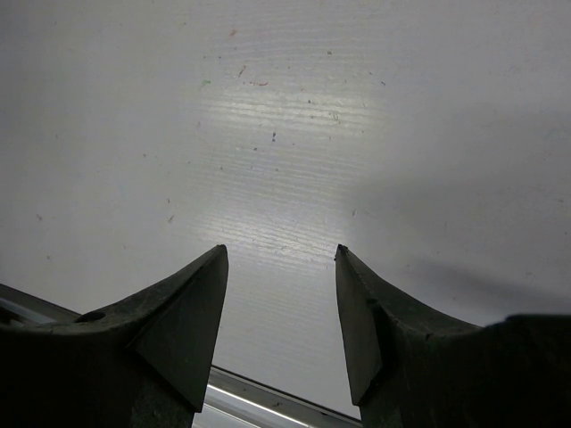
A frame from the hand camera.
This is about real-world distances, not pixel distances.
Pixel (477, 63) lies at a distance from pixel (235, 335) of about 0.239 m.
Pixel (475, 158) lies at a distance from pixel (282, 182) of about 0.118 m.
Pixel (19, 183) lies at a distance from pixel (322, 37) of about 0.331 m.
